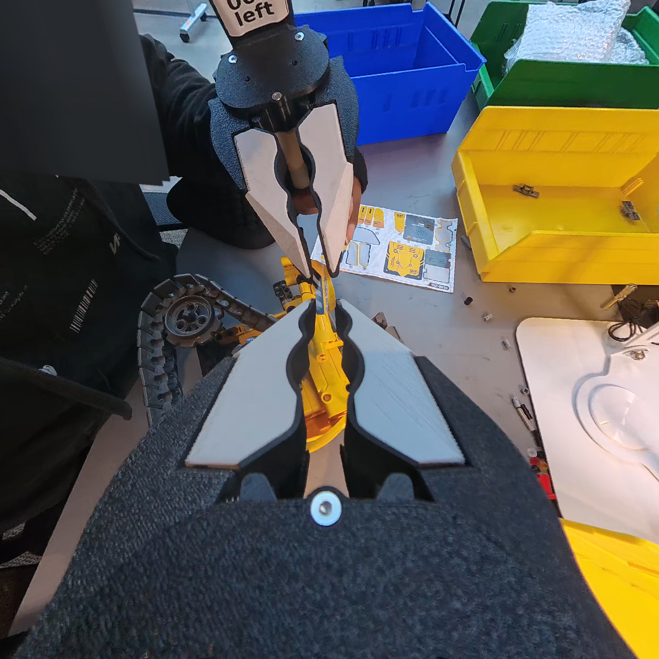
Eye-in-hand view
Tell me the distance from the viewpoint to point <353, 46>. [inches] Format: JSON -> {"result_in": 19.8}
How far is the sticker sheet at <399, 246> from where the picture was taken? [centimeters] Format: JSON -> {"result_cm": 38.4}
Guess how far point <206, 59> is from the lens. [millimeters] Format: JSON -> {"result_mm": 1933}
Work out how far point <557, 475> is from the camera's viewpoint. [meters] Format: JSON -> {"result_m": 0.265}
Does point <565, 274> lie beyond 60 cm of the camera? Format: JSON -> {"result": false}
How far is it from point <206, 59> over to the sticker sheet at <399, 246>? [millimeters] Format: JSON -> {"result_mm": 2543}
